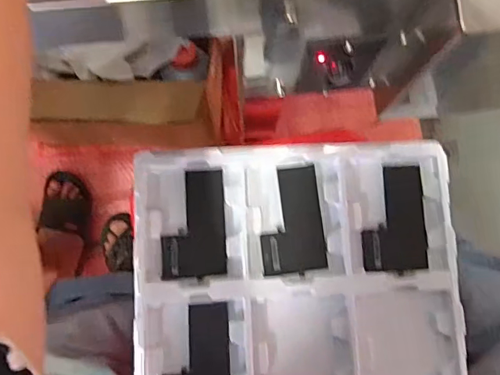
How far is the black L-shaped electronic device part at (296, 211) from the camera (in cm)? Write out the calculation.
Opposite edges: (283, 168), (296, 273)
Real span ≈ 10.7 cm
Span in the image = sqrt((296 - 283)^2 + (273 - 168)^2) = 106 px
Focal length ≈ 450 px
Depth = focal length * real span / span in the image = 450 * 10.7 / 106 = 45.4 cm
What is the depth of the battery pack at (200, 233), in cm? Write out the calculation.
Opposite edges: (189, 170), (195, 277)
Real span ≈ 10.8 cm
Span in the image = sqrt((195 - 189)^2 + (277 - 170)^2) = 107 px
Depth = focal length * real span / span in the image = 450 * 10.8 / 107 = 45.4 cm
